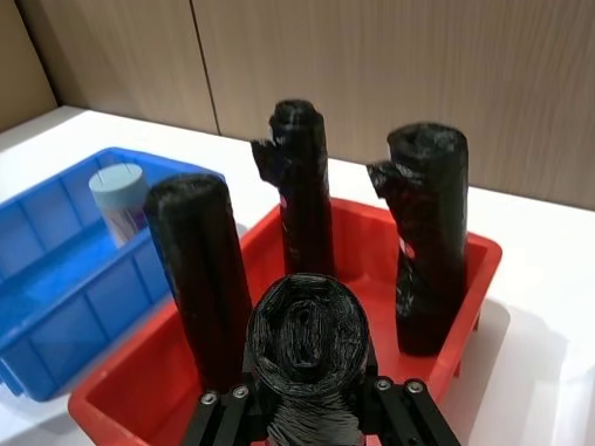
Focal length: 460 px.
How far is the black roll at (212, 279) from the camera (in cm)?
25.5
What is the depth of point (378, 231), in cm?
37.0
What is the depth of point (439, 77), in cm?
46.8
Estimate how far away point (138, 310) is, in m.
0.39
